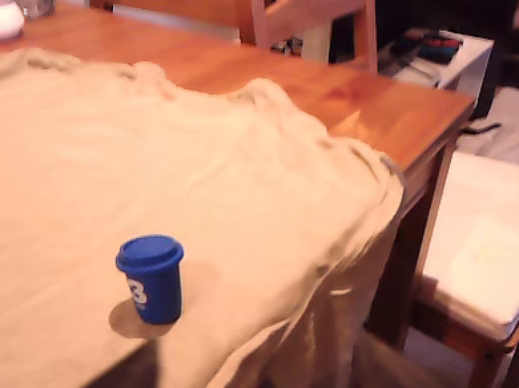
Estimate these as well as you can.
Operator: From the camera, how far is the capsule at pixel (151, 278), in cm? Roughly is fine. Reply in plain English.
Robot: Its depth is about 31 centimetres.
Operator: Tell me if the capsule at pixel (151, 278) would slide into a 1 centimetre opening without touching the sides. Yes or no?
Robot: No.
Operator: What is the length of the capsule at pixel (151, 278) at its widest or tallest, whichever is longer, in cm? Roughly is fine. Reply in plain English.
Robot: Roughly 5 centimetres at its longest.
